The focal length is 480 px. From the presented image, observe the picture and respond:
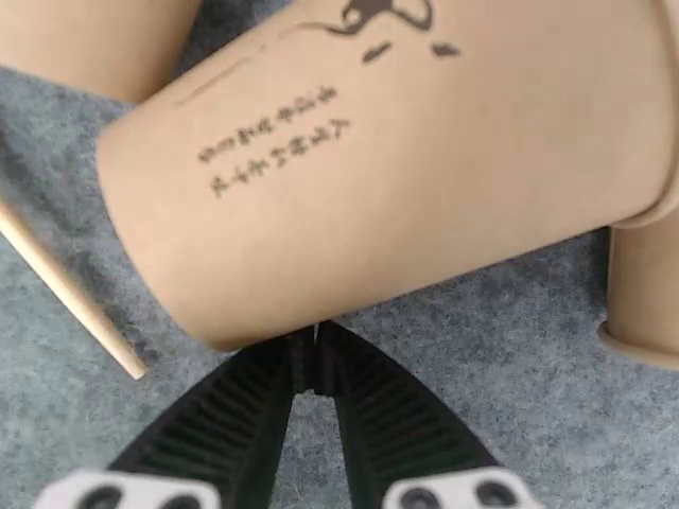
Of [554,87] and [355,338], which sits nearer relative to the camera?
[554,87]

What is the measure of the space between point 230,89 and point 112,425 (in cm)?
10.1

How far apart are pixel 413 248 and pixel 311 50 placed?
0.036 meters

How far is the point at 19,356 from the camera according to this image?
12.8cm

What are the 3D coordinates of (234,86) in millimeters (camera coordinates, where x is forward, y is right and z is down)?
(80, -16, -27)

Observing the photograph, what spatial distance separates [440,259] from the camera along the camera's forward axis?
0.278 ft

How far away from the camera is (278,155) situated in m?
0.079

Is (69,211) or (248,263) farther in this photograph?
(69,211)

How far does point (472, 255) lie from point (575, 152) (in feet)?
0.075

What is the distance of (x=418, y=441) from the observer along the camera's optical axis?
8.5 cm

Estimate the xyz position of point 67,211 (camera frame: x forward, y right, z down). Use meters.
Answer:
(0.125, -0.069, -0.010)

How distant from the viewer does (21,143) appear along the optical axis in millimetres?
122

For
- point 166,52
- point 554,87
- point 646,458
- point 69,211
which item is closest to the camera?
point 554,87

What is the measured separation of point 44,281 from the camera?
0.126 meters

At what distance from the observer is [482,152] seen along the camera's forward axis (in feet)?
0.243

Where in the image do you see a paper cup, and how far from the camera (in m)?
(393, 159), 0.075 m

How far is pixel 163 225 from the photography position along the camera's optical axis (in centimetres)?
8.8

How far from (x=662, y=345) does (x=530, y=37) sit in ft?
0.269
